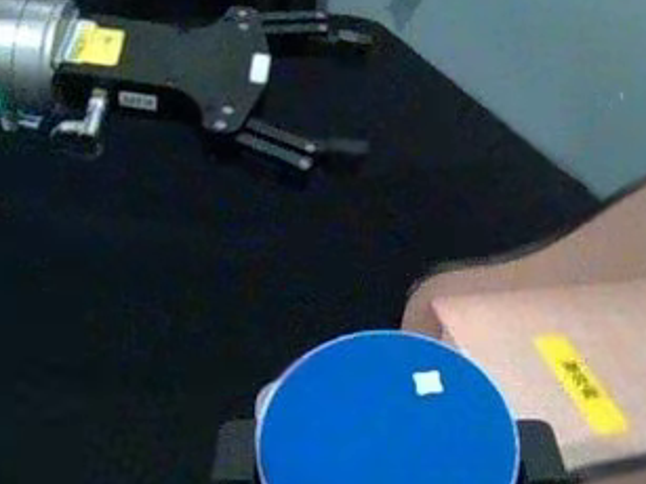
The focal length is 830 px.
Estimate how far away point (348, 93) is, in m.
0.738
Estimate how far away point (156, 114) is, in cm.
40.4
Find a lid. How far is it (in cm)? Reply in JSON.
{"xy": [388, 436], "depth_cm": 14.4}
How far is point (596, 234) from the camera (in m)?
0.347
